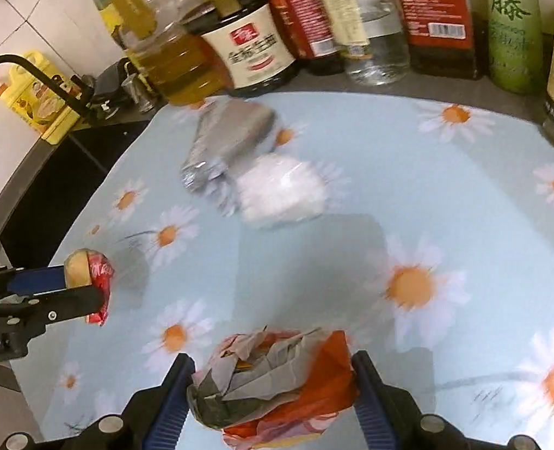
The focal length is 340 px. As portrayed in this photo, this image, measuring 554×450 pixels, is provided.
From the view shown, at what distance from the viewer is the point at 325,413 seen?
9.4 centimetres

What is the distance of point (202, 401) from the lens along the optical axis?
0.303 ft

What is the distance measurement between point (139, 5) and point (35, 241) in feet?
2.01

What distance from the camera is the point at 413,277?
17.7 cm

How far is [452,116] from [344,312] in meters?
0.18

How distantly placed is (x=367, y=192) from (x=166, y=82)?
1.026 feet

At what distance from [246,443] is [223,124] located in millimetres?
213

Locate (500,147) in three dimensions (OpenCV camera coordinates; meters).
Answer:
(0.161, -0.063, 0.201)

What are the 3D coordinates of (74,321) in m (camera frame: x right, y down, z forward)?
(-0.201, 0.089, 0.276)

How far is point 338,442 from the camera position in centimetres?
14.1

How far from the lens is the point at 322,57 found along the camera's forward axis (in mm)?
311

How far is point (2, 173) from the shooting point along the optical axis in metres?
0.61

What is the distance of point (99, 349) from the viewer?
0.792 feet

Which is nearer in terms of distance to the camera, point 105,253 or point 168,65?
point 105,253

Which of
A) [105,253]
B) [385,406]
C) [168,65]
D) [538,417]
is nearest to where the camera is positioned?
[385,406]

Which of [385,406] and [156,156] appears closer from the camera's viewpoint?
[385,406]

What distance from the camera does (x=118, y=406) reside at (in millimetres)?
202

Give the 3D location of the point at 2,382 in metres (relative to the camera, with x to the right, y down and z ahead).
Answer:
(-0.826, 0.428, 0.662)

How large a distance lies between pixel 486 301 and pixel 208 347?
17.1 centimetres

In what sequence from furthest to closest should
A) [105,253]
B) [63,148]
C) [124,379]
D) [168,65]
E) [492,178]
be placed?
[63,148], [168,65], [105,253], [124,379], [492,178]

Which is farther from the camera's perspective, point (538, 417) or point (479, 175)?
point (479, 175)

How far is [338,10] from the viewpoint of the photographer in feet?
0.76

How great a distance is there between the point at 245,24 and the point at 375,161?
189 mm
